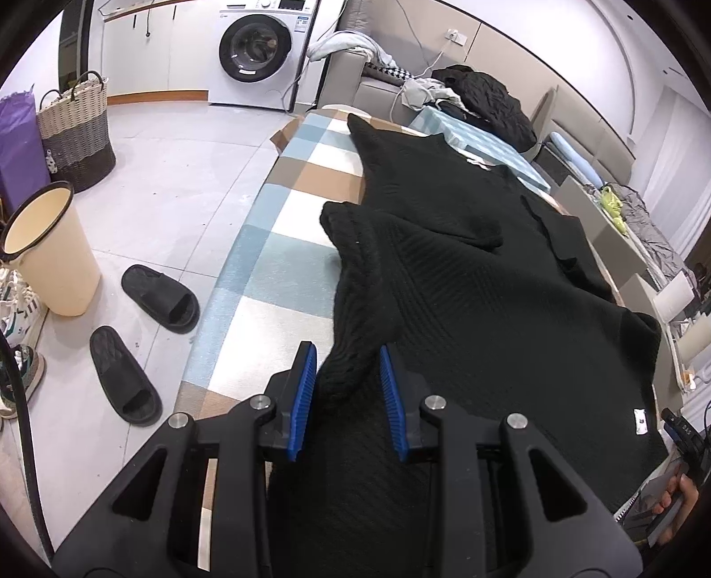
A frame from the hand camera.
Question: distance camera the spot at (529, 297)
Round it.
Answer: 0.24 metres

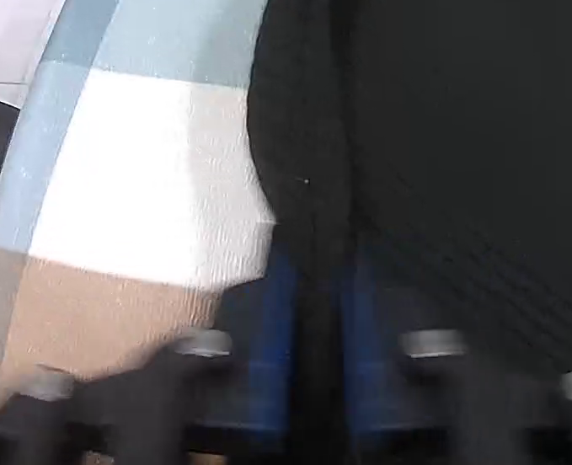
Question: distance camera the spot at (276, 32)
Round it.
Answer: 0.17 metres

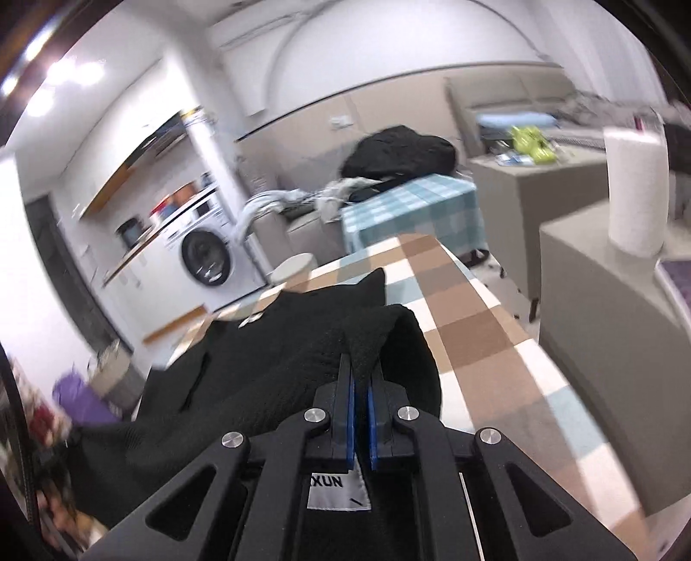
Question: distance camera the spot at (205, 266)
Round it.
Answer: 2.10 metres

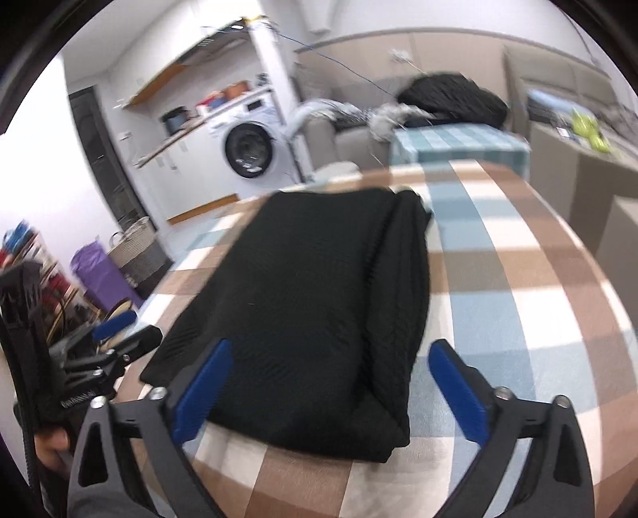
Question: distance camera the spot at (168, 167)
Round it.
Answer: 2.25 metres

